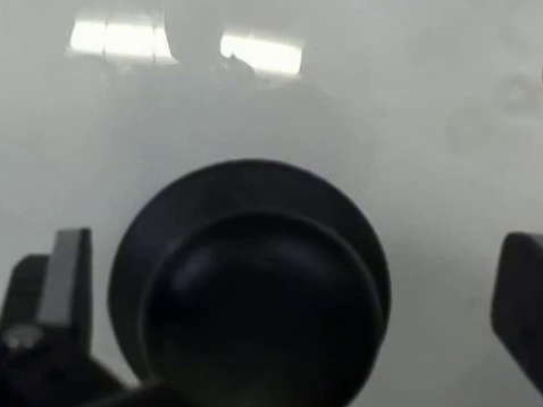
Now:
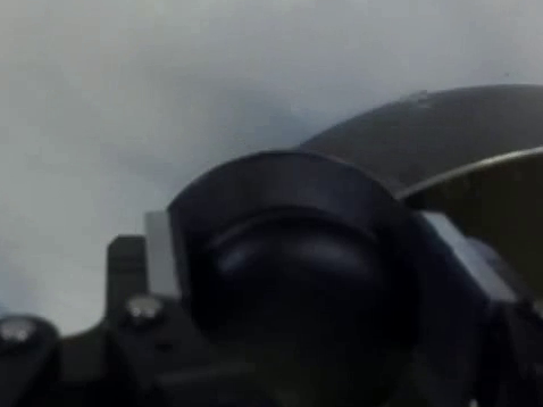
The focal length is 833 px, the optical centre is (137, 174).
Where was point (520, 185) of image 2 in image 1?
moved
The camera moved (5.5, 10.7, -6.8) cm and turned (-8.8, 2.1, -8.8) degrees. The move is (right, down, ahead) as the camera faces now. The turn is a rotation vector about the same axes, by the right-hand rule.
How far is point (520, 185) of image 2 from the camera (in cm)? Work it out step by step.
Match in image 1: it moved, so can't triangulate
Estimated depth ~ 19.6 cm
